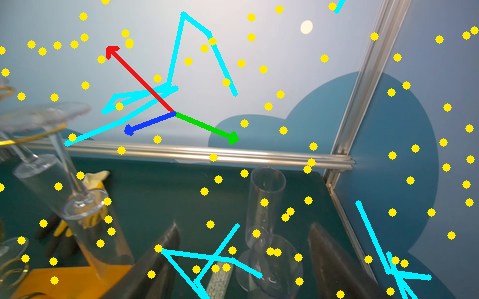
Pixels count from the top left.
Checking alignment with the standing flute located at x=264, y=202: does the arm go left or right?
right
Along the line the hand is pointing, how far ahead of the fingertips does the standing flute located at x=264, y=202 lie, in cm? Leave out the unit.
10.4
